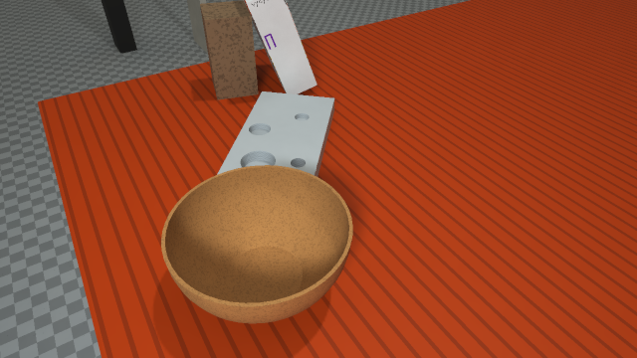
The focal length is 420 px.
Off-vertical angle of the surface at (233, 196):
20°
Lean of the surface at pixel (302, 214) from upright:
34°
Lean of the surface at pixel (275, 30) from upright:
0°
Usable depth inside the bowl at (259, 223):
5 centimetres
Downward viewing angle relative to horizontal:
41°
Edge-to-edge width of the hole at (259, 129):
2 centimetres
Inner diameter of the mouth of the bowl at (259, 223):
12 centimetres
